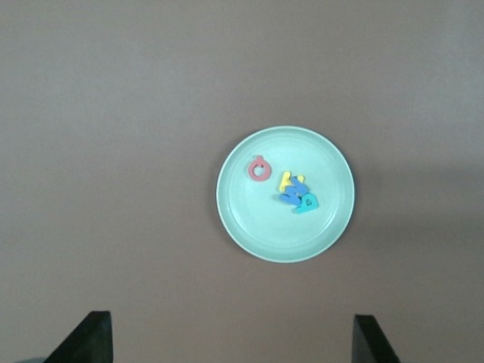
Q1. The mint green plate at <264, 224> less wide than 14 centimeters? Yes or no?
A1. No.

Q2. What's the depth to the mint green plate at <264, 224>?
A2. 61.6 centimeters.

